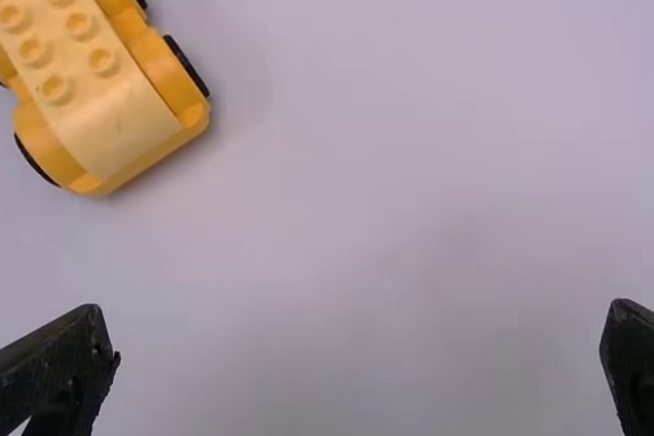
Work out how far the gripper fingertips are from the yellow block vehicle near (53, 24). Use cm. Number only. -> 13.7
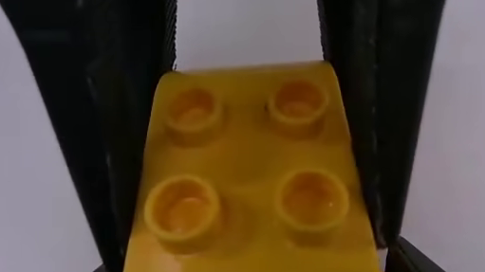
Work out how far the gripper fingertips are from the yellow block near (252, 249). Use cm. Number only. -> 4.6
